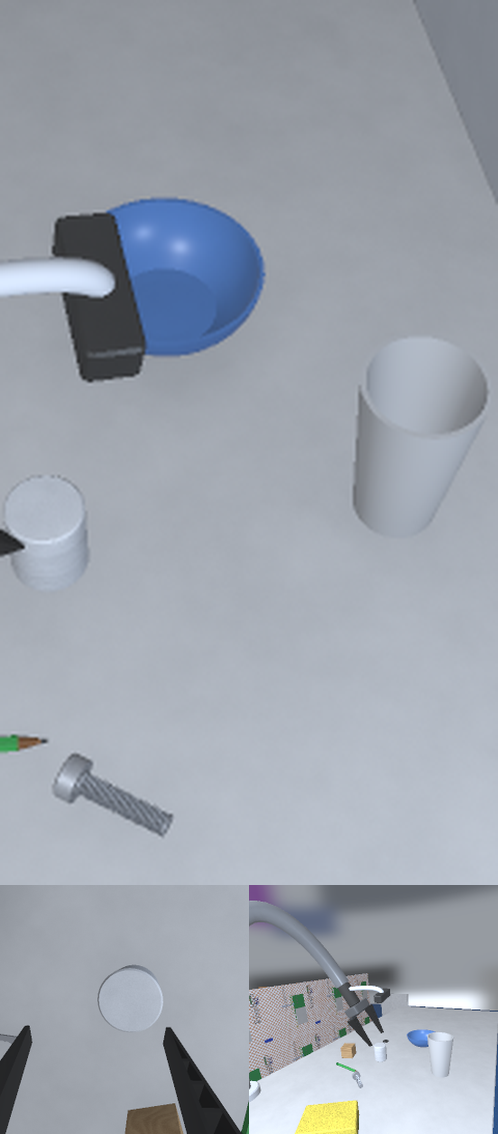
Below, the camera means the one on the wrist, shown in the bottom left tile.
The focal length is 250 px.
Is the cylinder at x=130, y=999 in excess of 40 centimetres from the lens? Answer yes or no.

No.

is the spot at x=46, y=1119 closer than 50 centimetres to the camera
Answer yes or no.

Yes.

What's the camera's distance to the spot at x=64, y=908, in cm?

Around 20.2 centimetres.

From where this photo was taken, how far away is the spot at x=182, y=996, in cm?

Around 21.0 centimetres.

